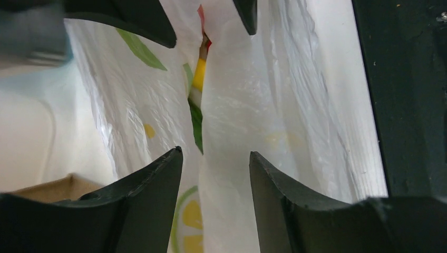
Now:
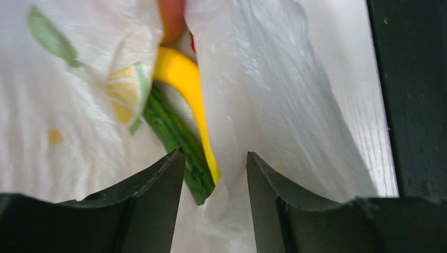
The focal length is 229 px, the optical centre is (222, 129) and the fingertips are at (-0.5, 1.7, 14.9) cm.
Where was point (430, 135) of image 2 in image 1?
[407, 146]
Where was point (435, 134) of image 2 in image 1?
[410, 145]
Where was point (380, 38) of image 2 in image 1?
[371, 75]
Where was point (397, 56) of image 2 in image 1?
[383, 89]
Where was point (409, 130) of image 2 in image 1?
[393, 143]
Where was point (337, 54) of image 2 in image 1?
[339, 84]
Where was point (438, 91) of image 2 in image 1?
[411, 115]
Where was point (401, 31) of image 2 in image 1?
[385, 71]
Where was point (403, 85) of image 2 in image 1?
[388, 109]
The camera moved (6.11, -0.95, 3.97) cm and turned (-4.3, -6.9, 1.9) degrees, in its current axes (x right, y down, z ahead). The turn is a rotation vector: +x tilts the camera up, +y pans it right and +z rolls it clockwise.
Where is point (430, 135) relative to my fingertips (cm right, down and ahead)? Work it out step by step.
In image 1: (407, 146)
Lens distortion: small
With the camera's turn undone = (407, 146) rotated by (4.3, 6.9, -1.9) degrees = (458, 122)
Parallax in x = 458 - 430 = 28 px
Pixels from centre = 458 - 222 = 236 px
Depth = (focal length * move right - pixels from centre * move ahead) / parallax = (229 * 6.11 - 236 * 3.97) / 28 = (1399.19 - 936.92) / 28 = 462.27 / 28 = 16.5 cm
Right of the camera ~ 15.2 cm
Down from the camera ~ 0.4 cm
Offset = (right, down, depth) - fingertips = (15.2, 0.4, 16.5) - (-0.5, 1.7, 14.9) = (15.7, -1.3, 1.6) cm
Would the fingertips close on that exact spot? no
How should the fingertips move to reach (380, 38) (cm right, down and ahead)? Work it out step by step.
In image 1: (371, 75)
Lens distortion: small
With the camera's turn undone = (371, 75) rotated by (4.3, 6.9, -1.9) degrees = (416, 44)
Parallax in x = 416 - 380 = 36 px
Pixels from centre = 416 - 222 = 194 px
Depth = (focal length * move right - pixels from centre * move ahead) / parallax = (229 * 6.11 - 194 * 3.97) / 36 = (1399.19 - 770.18) / 36 = 629.01 / 36 = 17.5 cm
Right of the camera ~ 12.3 cm
Down from the camera ~ -7.1 cm
Offset = (right, down, depth) - fingertips = (12.3, -7.1, 17.5) - (-0.5, 1.7, 14.9) = (12.8, -8.8, 2.6) cm
Would the fingertips close on that exact spot? no
